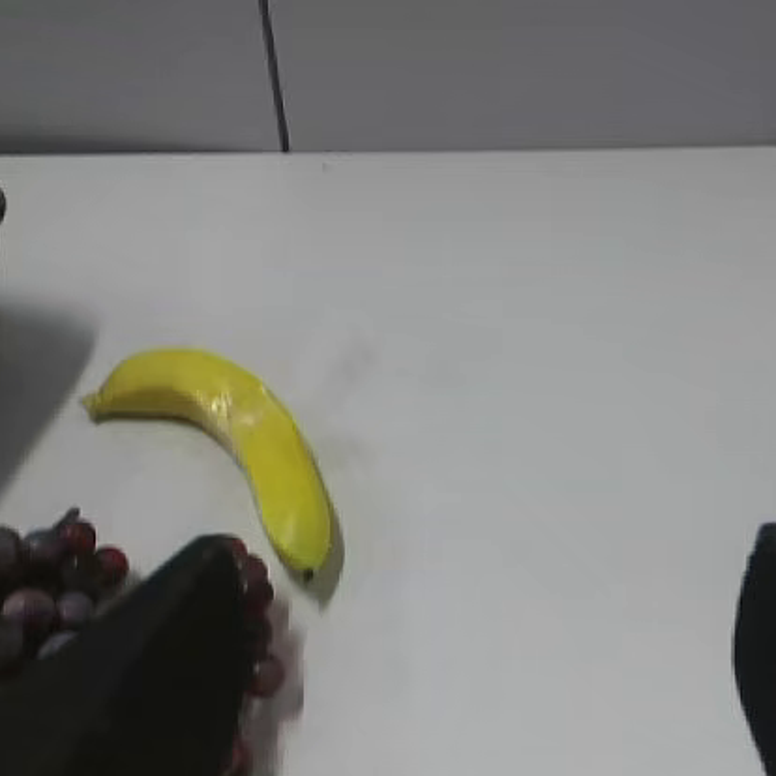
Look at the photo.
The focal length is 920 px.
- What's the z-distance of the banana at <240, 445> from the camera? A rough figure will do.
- Its depth is about 477 millimeters.
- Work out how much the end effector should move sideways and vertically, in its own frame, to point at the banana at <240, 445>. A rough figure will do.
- In the gripper frame, pointing the fingers straight at the banana at <240, 445> calls for a shift of 127 millimeters to the left and 138 millimeters down.
